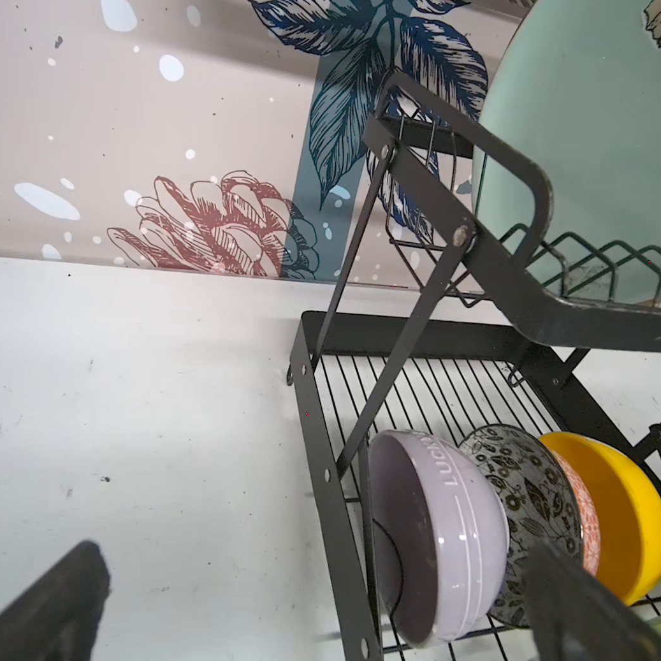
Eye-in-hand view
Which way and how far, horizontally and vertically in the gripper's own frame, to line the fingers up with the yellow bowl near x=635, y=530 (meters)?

right 0.205 meters, down 0.147 meters

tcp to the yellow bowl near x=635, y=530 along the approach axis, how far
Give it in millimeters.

120 millimeters

